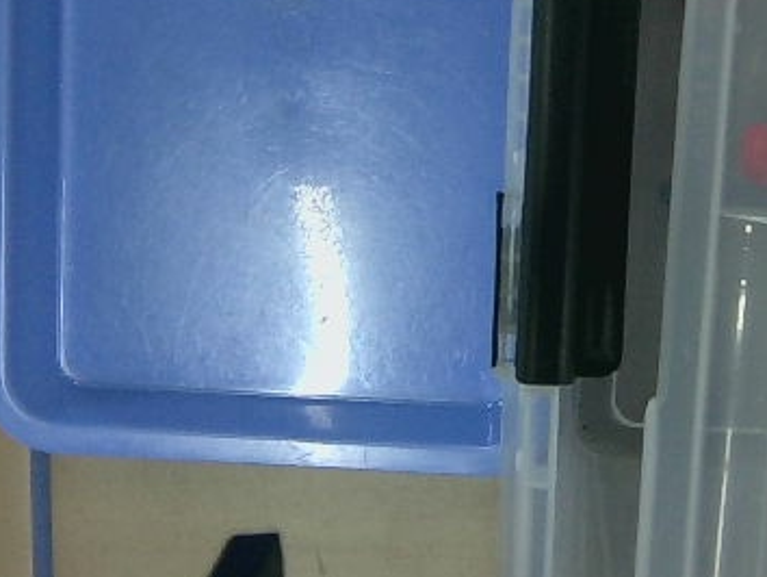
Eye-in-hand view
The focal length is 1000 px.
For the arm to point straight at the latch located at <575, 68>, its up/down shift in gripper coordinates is 8 centimetres up.
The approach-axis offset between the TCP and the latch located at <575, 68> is 14 centimetres.
